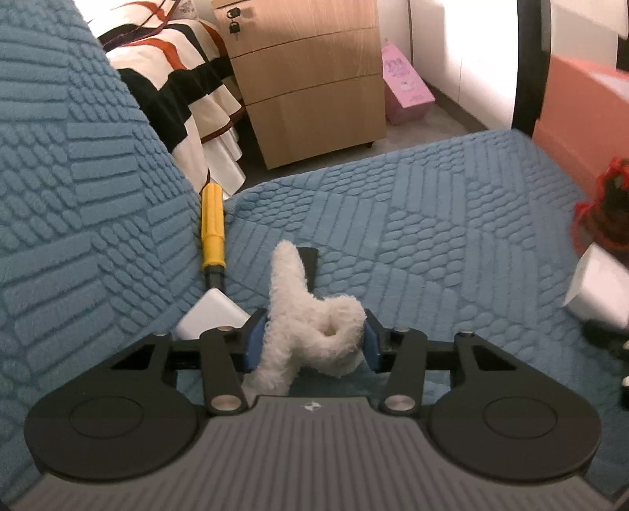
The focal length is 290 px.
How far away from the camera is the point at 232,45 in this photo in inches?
22.99

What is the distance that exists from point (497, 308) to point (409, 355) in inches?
5.08

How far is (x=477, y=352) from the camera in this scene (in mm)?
83

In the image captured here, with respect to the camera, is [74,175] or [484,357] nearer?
[484,357]

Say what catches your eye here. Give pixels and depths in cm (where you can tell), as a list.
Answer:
- wooden drawer cabinet (306, 79): 71.4 cm
- black stick (310, 263)
- white fluffy toy (310, 326): 13.5 cm
- striped bedspread (177, 90): 38.5 cm
- white box (212, 315): 17.5 cm

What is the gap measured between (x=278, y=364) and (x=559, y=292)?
0.664 ft

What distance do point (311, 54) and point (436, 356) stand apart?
78.8 cm

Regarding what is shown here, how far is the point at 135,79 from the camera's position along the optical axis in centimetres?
27.6

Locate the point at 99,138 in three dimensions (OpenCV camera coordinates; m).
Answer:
(-0.134, -0.067, 0.138)

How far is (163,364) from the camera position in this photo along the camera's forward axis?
7.2 cm

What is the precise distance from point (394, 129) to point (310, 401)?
110.3cm

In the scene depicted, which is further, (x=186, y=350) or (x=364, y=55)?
(x=364, y=55)

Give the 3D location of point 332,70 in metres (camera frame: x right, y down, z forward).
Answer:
(0.049, -0.486, 0.707)

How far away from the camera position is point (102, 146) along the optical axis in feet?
0.460

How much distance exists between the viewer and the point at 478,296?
17.9cm

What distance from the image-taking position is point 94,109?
13.2cm

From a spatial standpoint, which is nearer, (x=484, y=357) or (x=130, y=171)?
(x=484, y=357)

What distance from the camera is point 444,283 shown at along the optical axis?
7.49 inches
